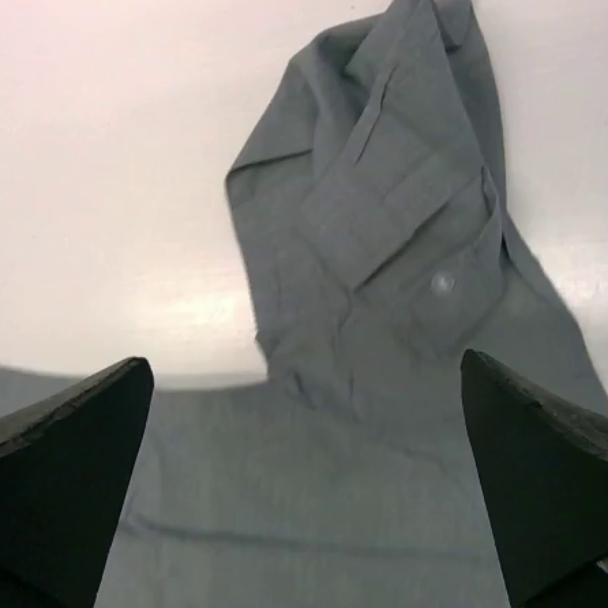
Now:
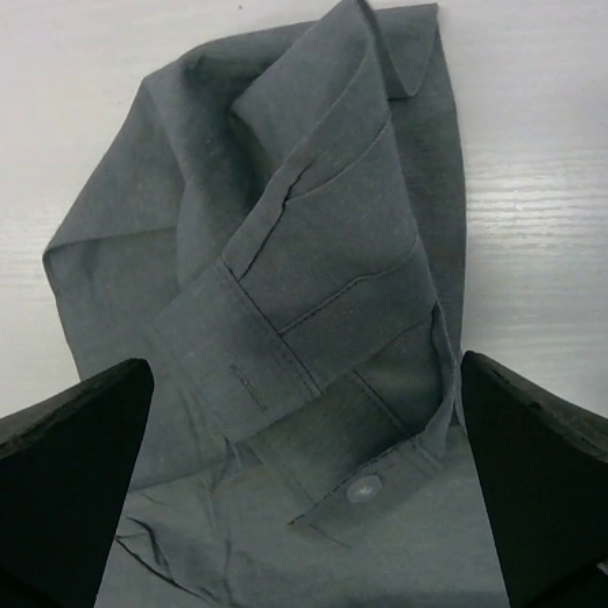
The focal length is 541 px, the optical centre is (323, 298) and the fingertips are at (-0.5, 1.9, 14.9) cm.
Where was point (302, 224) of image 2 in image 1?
[393, 117]
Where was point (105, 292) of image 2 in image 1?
[264, 202]
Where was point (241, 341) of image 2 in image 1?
[357, 208]
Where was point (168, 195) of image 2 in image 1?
[305, 132]
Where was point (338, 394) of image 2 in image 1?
[422, 243]
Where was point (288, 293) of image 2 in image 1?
[386, 168]
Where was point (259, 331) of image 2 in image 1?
[368, 198]
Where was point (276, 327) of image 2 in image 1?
[379, 193]
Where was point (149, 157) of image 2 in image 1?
[292, 109]
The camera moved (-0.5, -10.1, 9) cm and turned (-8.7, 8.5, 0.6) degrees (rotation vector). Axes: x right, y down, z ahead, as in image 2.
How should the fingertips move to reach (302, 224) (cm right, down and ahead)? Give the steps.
Match in image 1: (393, 117)
Lens distortion: small
Without the rotation = (393, 117) rotated by (8.7, -8.5, -0.6) degrees = (312, 21)
Parallax in y = 21 - 224 = -203 px
Pixels from centre = 21 - 298 = -277 px
Depth = (focal length * move down - pixels from centre * move ahead) / parallax = (541 * (-10.1) - (-277) * 9) / (-203) = (-5464.1 - (-2493)) / (-203) = -2971.1 / (-203) = 14.6 cm
Right of the camera = (x - centre x) * depth / focal length = (302 - 323) * 14.6 / 541 = -0.6 cm
Down from the camera = (y - centre y) * depth / focal length = (224 - 298) * 14.6 / 541 = -2.0 cm
Offset = (right, down, depth) - fingertips = (-0.6, -2.0, 14.6) - (-0.5, 1.9, 14.9) = (-0.1, -3.9, -0.3) cm
Is that point where the fingertips would close? no
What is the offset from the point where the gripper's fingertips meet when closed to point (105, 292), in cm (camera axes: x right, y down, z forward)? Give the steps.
Match in image 1: (264, 202)
Lens distortion: small
Without the rotation = (264, 202) rotated by (8.7, -8.5, -0.6) degrees = (175, 111)
Parallax in y = 111 - 292 = -181 px
Pixels from centre = 111 - 298 = -187 px
Depth = (focal length * move down - pixels from centre * move ahead) / parallax = (541 * (-10.1) - (-187) * 9) / (-181) = (-5464.1 - (-1683)) / (-181) = -3781.1 / (-181) = 20.9 cm
Right of the camera = (x - centre x) * depth / focal length = (105 - 323) * 20.9 / 541 = -8.4 cm
Down from the camera = (y - centre y) * depth / focal length = (292 - 298) * 20.9 / 541 = -0.2 cm
Offset = (right, down, depth) - fingertips = (-8.4, -0.2, 20.9) - (-0.5, 1.9, 14.9) = (-7.9, -2.1, 6.0) cm
Is that point where the fingertips would close? no
